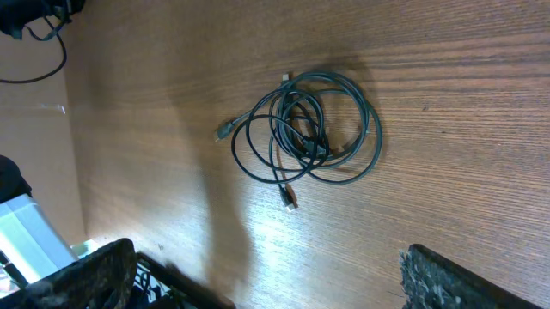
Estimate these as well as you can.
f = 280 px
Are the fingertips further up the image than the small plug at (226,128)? no
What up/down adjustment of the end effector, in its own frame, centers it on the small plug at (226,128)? down: 5.2 cm
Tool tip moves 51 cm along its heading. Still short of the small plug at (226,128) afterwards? no
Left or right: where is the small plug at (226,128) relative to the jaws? left
